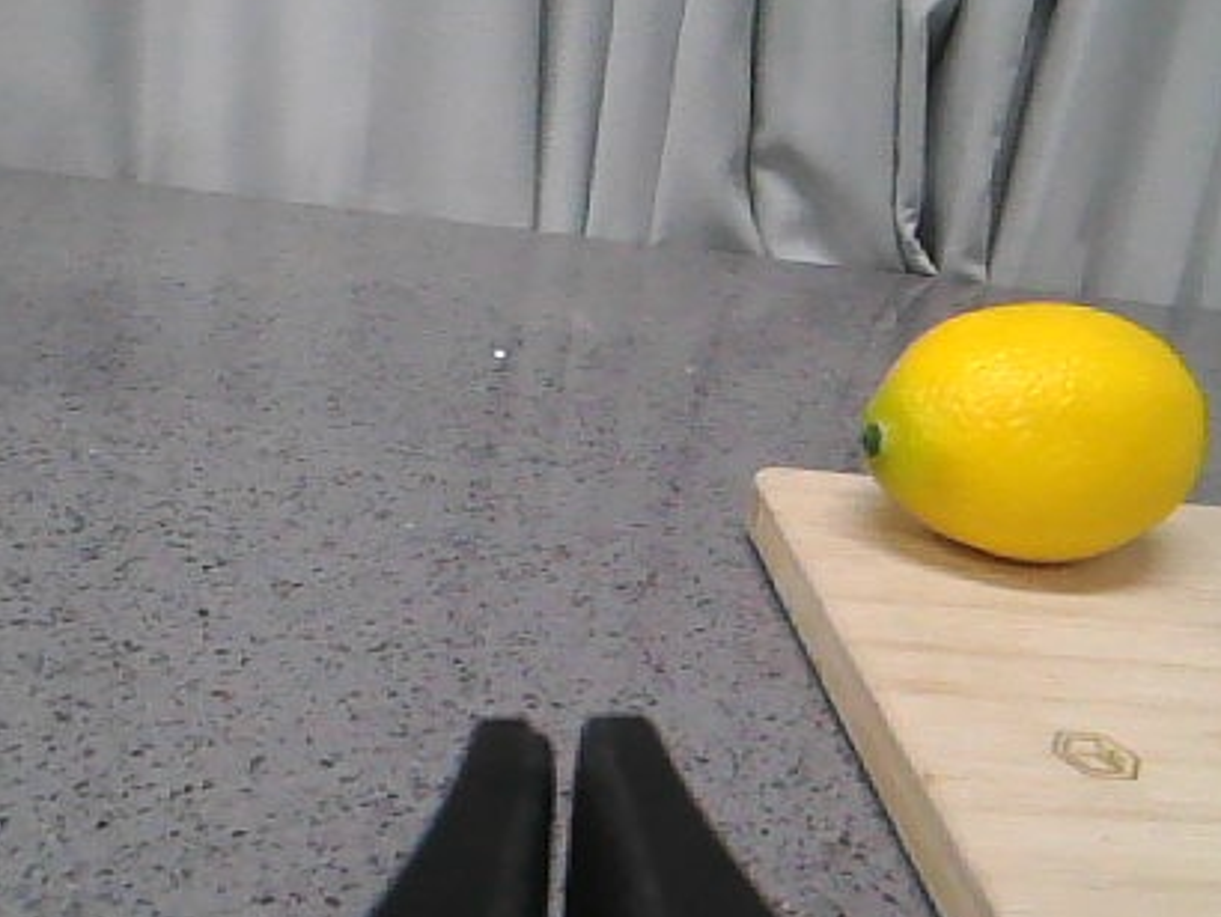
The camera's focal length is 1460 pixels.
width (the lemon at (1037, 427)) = 8.3 cm
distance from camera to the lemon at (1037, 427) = 34.9 cm
